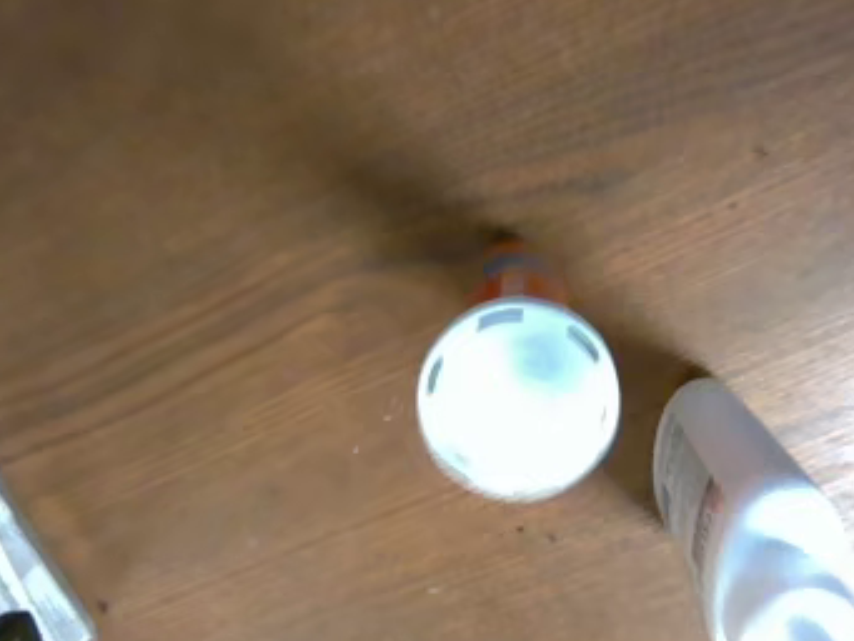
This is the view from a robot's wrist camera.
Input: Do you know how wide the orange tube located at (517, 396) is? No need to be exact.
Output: 0.03 meters
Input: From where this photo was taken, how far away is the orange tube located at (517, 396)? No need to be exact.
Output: 0.14 meters
